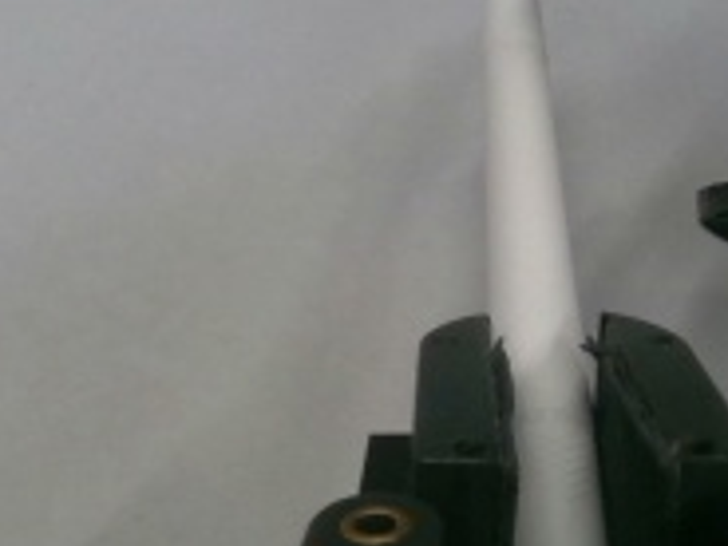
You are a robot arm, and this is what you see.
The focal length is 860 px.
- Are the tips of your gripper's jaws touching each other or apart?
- They are apart, with a gap between them.
- Could you estimate how far point (516, 124) is from the camera? Reply in plain English.
- Point (516, 124) has a depth from the camera of 138 millimetres.
- Who's closer to the camera, point (591, 223) or the stick at (536, 342)? Reply in plain English.
- Out of point (591, 223) and the stick at (536, 342), closest to the camera is the stick at (536, 342).
- When you look at this picture and think about how far things are from the camera, which would you say is nearer, point (358, 449) or point (591, 203)? Reply in plain English.
- Of the two, point (358, 449) and point (591, 203), the one nearest the camera is point (358, 449).
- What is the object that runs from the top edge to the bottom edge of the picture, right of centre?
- A white stick
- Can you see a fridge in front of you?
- No, there's no fridge.
